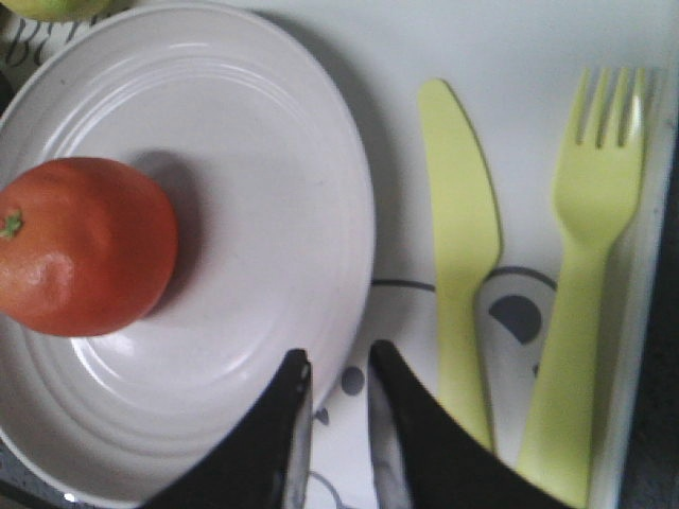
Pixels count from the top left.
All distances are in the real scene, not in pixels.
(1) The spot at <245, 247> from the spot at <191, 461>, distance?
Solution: 3.3 inches
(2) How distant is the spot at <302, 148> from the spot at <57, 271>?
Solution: 3.9 inches
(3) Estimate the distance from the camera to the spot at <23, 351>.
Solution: 9.3 inches
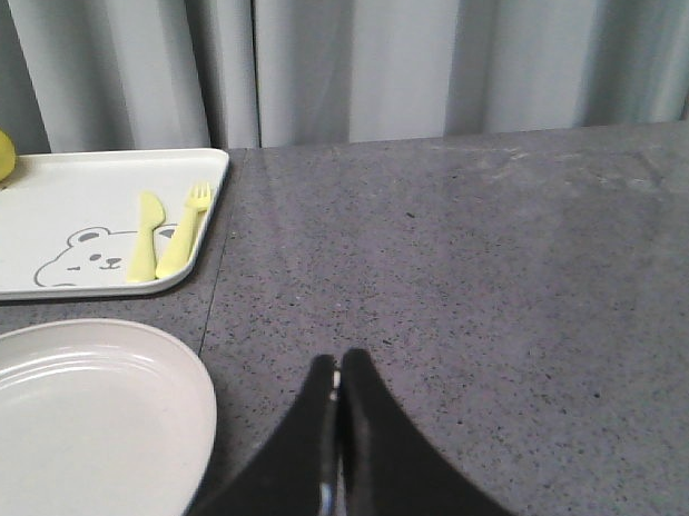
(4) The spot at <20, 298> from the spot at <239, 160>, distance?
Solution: 11.6 inches
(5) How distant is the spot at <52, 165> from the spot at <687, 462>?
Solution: 25.5 inches
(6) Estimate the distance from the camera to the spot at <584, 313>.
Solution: 15.5 inches
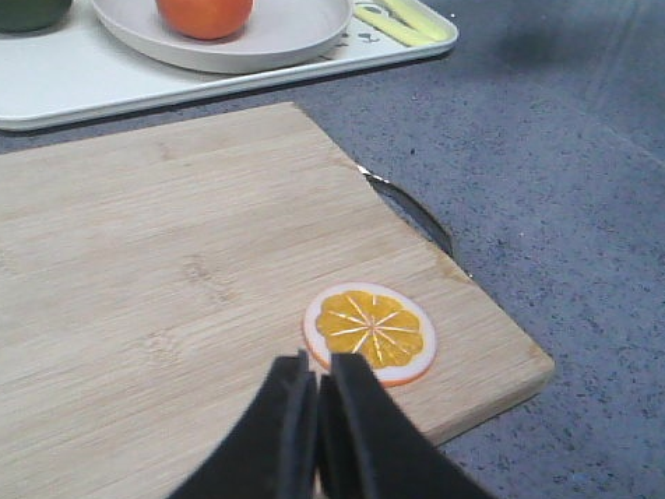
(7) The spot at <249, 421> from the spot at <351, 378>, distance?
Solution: 0.9 inches
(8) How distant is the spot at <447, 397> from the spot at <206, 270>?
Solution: 4.9 inches
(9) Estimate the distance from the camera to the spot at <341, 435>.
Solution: 3.9 inches
